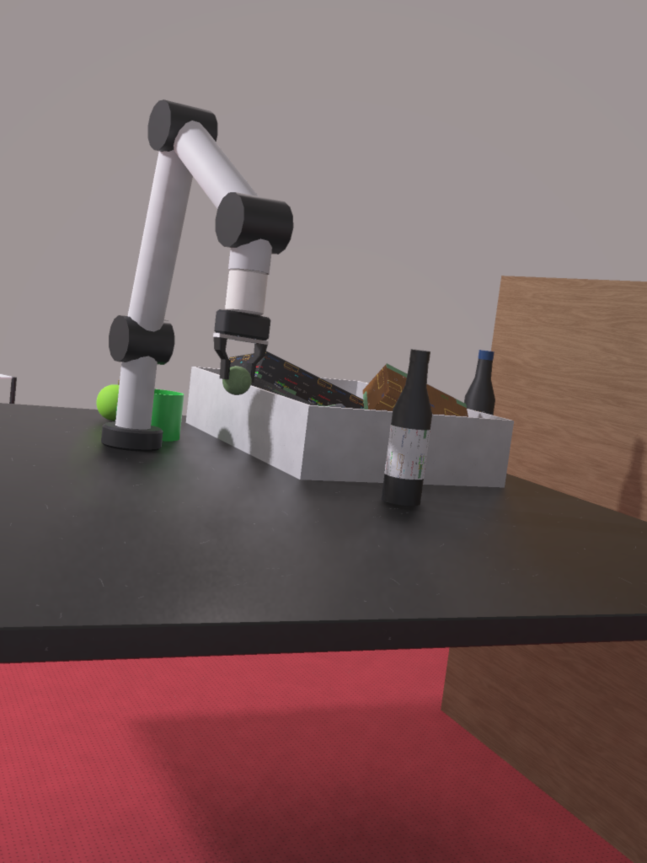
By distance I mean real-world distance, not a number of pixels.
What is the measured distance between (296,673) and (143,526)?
5.804ft

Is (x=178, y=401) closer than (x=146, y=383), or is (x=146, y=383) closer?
(x=146, y=383)

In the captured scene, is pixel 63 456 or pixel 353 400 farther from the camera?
pixel 353 400

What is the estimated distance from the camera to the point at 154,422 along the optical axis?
1866 millimetres

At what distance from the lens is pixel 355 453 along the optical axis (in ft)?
5.50

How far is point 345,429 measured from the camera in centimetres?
166.1

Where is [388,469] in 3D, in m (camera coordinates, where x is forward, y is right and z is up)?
(1.535, 0.098, -0.056)

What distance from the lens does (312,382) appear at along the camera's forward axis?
199.2 cm

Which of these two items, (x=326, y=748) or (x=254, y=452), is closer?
(x=254, y=452)

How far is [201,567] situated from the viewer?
1047mm

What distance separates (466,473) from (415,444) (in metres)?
0.29

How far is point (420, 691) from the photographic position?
9.338 ft

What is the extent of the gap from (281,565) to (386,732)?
1575 mm

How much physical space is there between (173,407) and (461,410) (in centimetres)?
52.5

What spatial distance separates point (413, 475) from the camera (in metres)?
1.52

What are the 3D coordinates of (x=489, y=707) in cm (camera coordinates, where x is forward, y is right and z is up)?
(253.0, 41.0, -68.2)

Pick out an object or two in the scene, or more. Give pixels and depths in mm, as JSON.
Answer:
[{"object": "ball", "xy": [237, 381], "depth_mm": 1479}]

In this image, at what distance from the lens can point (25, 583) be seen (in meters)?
0.92
